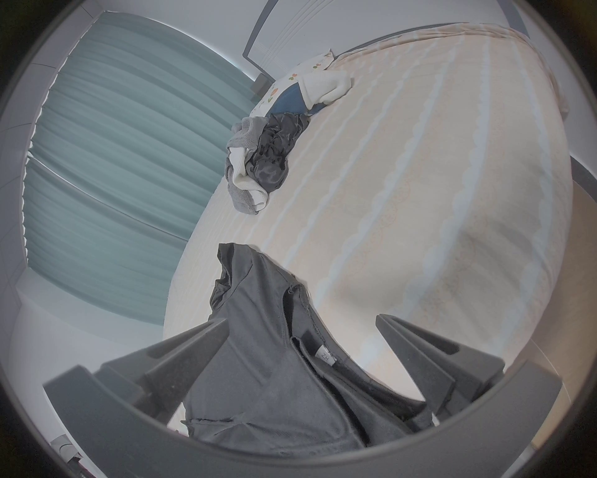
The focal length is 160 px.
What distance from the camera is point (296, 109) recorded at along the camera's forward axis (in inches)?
14.20

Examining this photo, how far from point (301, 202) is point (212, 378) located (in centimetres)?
39.1

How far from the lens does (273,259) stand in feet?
0.840

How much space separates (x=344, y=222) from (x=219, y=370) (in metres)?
0.340

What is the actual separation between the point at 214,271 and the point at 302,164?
1.229 ft

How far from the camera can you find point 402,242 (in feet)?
0.424

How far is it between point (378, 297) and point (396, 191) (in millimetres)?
108

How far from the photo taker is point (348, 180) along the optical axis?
0.206m

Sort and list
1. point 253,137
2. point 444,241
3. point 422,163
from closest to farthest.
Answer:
point 444,241, point 422,163, point 253,137

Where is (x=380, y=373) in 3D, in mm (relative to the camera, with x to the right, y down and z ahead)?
(65, 107, 98)

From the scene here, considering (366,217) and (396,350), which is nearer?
(396,350)

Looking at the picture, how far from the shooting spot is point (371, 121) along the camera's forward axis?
0.215 meters

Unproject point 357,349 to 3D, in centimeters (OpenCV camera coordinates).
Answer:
(5.1, 9.6, 11.9)

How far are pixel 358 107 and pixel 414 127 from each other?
159 mm

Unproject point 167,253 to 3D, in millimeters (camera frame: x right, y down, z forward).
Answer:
(-1471, 156, 1493)

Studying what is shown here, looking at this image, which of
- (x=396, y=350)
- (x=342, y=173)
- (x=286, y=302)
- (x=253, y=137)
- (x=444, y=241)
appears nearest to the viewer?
(x=396, y=350)

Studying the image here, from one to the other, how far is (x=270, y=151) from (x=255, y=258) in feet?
0.851

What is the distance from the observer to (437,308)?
0.091 meters

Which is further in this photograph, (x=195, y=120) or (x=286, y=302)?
(x=195, y=120)

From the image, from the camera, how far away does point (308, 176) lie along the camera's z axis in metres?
0.279

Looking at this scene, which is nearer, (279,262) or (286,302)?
(286,302)

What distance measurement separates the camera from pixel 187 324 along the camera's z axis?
0.479m

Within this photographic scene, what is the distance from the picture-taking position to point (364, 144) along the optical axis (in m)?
0.209
